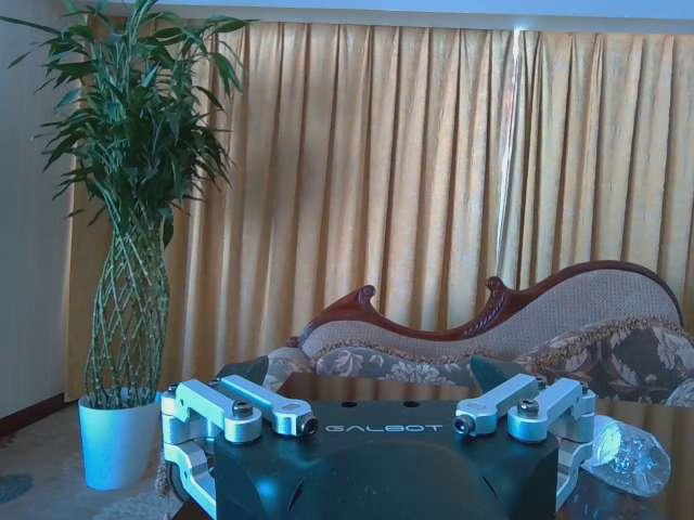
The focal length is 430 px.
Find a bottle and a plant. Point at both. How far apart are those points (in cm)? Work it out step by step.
Bottle: at (630, 459), depth: about 40.6 cm
Plant: at (138, 140), depth: about 170.8 cm
Offset in the image plane: about 131.4 cm
Depth offset = 170.8 - 40.6 = 130.2 cm
Straight-line distance = sqrt(offset in the image plane^2 + depth offset^2) = sqrt(131.4^2 + 130.2^2) = 185.0 cm
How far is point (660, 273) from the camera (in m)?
2.37
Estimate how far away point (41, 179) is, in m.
2.27
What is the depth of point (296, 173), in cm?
247.7
